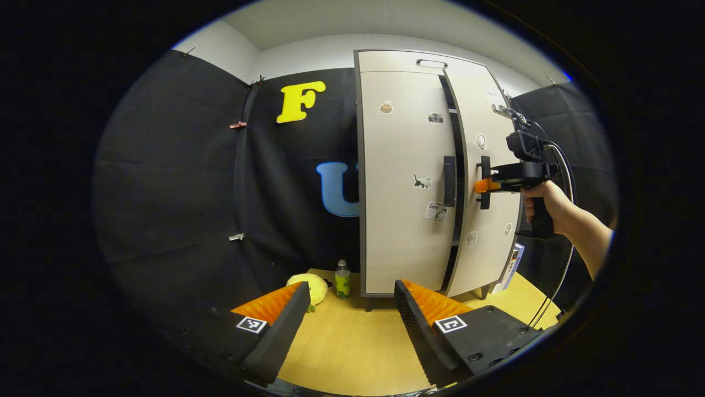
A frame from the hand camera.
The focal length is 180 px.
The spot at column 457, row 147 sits 40.9cm from the camera.
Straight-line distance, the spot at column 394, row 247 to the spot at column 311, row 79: 112.0cm.
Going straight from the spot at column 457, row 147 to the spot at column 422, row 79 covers 27.6cm.
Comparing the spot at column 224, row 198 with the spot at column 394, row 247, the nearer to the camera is the spot at column 394, row 247.
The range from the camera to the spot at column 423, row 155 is 42.9cm.
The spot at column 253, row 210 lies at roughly 89.0cm from the camera.
